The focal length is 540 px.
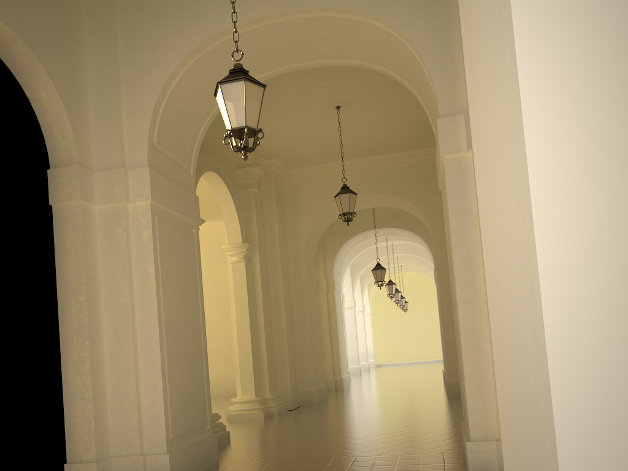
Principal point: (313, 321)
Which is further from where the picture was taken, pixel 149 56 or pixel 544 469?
pixel 149 56

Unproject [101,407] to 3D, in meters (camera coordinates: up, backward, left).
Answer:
(-1.05, -6.54, 2.59)

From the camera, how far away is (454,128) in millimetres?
5933

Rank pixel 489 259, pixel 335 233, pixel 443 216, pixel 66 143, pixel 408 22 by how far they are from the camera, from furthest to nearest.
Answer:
pixel 335 233 > pixel 443 216 > pixel 66 143 > pixel 408 22 > pixel 489 259

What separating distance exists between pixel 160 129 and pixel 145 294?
2.21 meters

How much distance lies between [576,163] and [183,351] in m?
6.36

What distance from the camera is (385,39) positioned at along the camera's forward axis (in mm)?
6597

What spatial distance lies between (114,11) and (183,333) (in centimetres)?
424

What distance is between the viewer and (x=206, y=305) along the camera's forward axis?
20490mm

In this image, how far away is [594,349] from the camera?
1.46 metres

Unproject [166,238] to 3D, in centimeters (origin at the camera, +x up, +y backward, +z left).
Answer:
(109, -709, 195)

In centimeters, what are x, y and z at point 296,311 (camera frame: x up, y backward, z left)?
(26, -1507, 49)

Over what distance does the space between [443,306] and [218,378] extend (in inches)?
380

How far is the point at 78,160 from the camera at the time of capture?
654 centimetres

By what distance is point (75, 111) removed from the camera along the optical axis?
6561 millimetres

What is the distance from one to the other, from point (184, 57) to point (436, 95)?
10.4 ft

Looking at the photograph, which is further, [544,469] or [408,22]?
[408,22]

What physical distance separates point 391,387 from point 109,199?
1362cm

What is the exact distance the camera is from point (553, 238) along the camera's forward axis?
149 centimetres

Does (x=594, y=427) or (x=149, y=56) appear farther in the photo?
(x=149, y=56)

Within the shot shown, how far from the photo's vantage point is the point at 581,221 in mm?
1480

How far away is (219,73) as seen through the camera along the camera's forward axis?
24.2 feet

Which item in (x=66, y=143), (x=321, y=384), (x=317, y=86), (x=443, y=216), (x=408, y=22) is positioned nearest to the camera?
(x=408, y=22)
